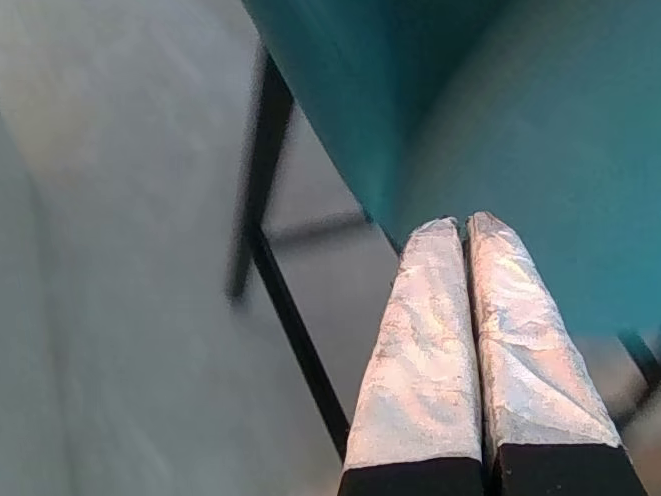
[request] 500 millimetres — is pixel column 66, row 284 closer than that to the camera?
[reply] Nope
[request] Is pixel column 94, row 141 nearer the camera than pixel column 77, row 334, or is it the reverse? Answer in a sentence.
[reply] That would be pixel column 77, row 334.
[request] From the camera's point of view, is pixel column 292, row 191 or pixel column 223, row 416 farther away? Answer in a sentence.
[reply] Pixel column 292, row 191 is further.
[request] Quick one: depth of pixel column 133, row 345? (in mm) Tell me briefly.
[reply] 881 millimetres from the camera.
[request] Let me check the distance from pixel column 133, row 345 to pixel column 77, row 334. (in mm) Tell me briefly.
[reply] approx 72 millimetres
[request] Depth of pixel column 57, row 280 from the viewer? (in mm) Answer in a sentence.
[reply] It's roughly 922 millimetres from the lens.
